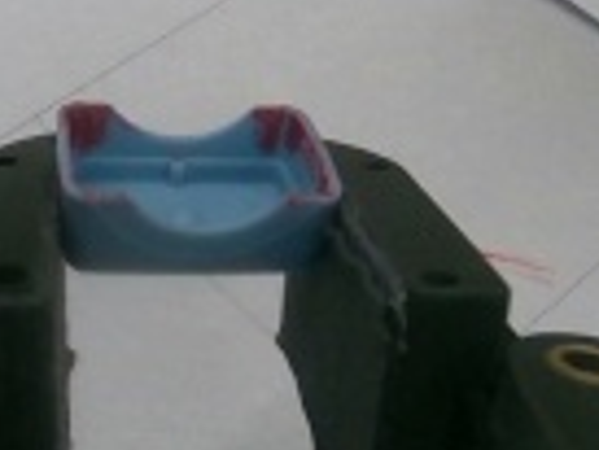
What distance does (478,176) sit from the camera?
0.598 ft

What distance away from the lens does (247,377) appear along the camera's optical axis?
0.499ft

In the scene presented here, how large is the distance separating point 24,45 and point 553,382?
150mm

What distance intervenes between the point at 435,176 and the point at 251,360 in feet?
0.169

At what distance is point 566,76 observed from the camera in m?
0.200

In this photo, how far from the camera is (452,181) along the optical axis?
0.595 ft

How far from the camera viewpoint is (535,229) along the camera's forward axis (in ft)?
0.577

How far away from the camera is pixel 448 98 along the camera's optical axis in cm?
19.4

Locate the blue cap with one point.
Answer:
(194, 190)

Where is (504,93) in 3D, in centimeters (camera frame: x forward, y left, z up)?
(19.6, -3.8, 2.5)

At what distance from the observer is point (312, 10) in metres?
0.207

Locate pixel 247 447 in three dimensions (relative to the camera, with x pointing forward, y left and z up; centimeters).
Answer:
(14.5, 0.8, -3.4)

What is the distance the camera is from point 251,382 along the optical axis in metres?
0.152

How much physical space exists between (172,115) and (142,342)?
0.168 ft

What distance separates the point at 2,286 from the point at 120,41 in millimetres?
133
